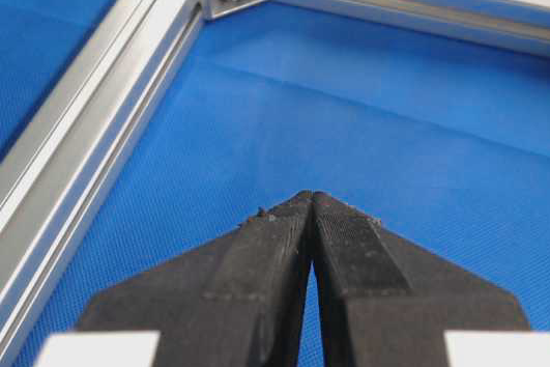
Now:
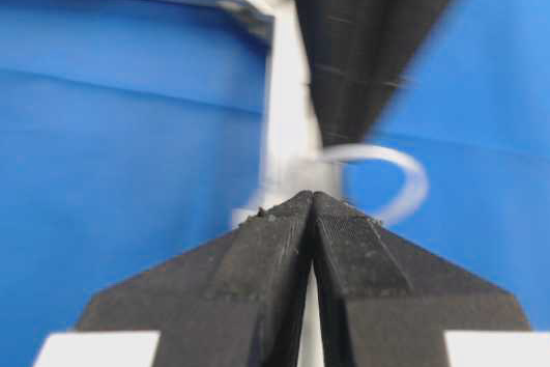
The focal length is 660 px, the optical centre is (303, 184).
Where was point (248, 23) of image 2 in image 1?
out of view
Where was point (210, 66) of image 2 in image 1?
out of view
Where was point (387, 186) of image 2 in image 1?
out of view
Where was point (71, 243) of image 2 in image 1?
hidden
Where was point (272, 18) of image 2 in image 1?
out of view
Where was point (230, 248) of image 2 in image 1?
on the gripper
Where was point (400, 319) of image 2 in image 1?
on the gripper
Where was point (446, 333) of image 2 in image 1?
on the gripper
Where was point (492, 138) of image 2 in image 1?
out of view
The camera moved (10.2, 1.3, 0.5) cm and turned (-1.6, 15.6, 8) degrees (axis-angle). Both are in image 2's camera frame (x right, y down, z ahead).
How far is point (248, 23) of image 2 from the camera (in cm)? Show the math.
Same point in image 1: out of view, so can't triangulate
Depth ≈ 33.5 cm
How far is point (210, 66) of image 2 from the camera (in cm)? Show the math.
Same point in image 1: out of view, so can't triangulate
Depth ≈ 32.4 cm
